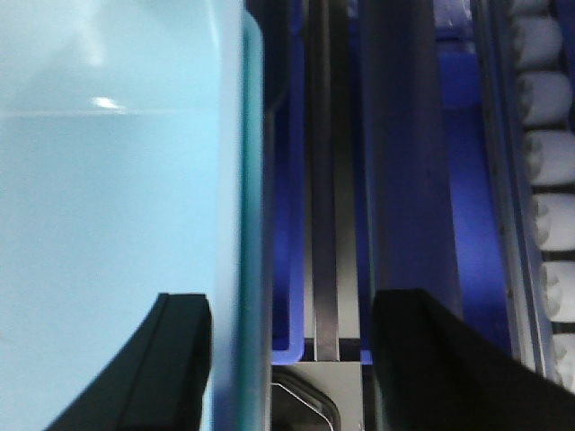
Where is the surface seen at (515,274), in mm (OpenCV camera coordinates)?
(125, 40, 248)

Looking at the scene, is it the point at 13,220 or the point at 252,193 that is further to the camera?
the point at 13,220

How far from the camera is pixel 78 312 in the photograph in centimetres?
21.9

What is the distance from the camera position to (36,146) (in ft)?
0.749

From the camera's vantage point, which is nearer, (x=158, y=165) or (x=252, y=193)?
(x=252, y=193)

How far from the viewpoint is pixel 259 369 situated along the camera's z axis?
0.124 metres

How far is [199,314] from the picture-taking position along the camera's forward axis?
0.328 feet

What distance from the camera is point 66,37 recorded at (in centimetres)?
21.5

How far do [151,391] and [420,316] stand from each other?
56 millimetres

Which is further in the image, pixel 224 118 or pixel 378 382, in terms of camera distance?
pixel 224 118

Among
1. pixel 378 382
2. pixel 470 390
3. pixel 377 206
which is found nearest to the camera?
pixel 470 390

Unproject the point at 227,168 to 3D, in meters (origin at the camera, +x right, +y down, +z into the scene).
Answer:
(-0.018, -0.010, 0.133)

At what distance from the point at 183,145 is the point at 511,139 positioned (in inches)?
7.12

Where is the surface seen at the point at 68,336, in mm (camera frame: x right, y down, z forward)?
(-107, 66, 220)

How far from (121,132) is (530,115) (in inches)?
8.57

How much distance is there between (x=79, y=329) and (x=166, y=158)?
94mm

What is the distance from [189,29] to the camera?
8.25 inches

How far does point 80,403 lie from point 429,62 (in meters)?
0.209

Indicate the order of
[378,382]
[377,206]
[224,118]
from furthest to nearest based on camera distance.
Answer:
[377,206] > [224,118] > [378,382]

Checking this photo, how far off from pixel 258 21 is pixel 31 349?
0.676 ft

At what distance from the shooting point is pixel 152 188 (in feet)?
0.728

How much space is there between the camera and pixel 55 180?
8.81 inches

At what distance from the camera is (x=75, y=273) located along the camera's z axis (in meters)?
0.220
